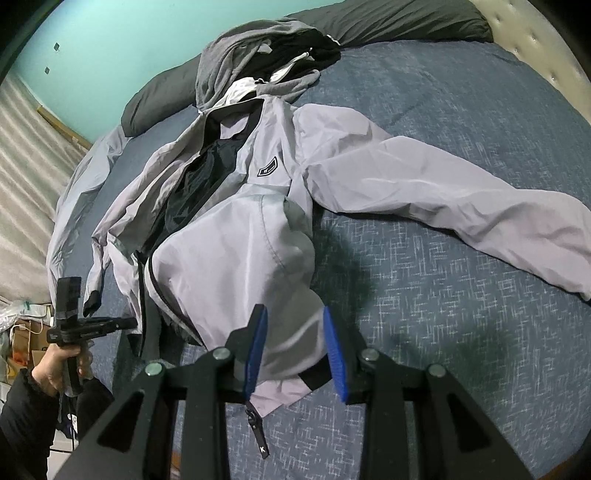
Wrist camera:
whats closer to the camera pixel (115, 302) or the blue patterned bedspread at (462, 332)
blue patterned bedspread at (462, 332)
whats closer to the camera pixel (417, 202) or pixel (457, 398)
pixel (457, 398)
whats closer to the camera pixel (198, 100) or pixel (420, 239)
pixel (420, 239)
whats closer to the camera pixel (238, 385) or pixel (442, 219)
pixel (238, 385)
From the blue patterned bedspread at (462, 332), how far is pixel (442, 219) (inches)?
4.7
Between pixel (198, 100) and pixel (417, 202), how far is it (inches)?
31.7
